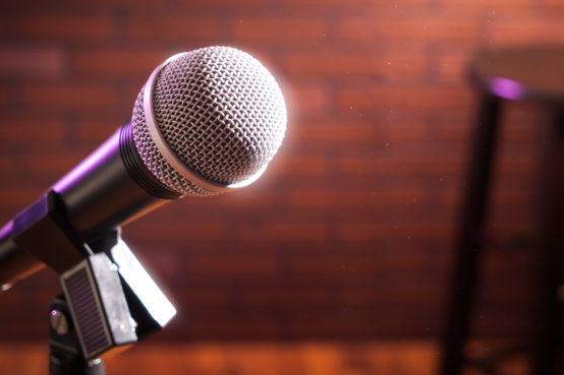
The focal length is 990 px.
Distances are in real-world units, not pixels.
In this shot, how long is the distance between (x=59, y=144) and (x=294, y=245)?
662 millimetres

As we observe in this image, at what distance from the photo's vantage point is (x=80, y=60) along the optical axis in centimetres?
250

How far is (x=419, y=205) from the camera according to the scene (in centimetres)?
259

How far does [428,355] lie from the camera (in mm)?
2636

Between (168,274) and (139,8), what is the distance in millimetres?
694

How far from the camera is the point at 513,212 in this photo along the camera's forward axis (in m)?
2.62

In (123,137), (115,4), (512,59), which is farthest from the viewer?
(115,4)

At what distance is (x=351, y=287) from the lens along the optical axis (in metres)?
2.66

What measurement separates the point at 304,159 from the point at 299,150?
1.0 inches

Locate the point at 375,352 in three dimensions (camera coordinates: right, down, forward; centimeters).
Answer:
(25, 44, 265)

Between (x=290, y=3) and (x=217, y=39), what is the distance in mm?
200

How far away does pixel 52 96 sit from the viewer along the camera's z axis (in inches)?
99.0

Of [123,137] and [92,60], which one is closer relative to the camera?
[123,137]

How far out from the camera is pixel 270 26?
2.47m

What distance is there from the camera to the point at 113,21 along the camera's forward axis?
2469 millimetres

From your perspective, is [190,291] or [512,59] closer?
[512,59]

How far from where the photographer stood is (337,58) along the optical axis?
2495mm

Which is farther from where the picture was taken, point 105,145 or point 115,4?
point 115,4

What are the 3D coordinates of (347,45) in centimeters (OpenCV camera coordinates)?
(16, -35, 248)

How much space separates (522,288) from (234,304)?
30.8 inches

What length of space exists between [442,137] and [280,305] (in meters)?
0.62

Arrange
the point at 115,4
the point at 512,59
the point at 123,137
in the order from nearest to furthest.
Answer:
1. the point at 123,137
2. the point at 512,59
3. the point at 115,4

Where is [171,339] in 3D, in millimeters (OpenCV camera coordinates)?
(-299, 413, 2669)
